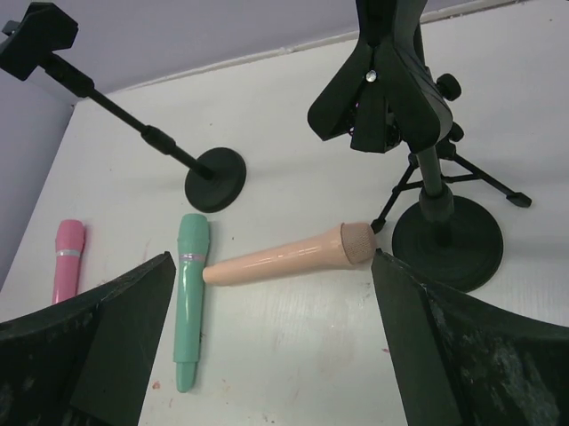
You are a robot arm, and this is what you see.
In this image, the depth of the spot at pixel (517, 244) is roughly 13.7 inches.
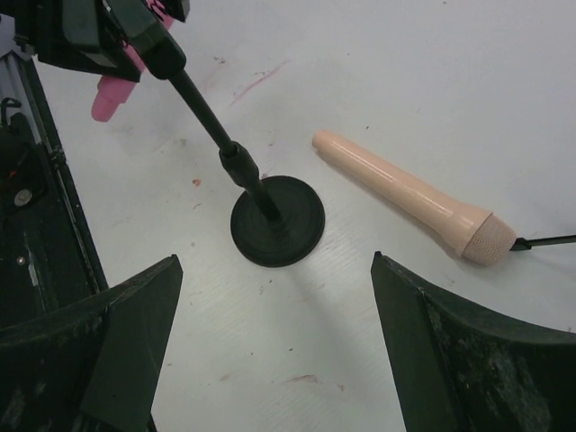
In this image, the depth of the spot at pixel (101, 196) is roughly 19.3 inches.
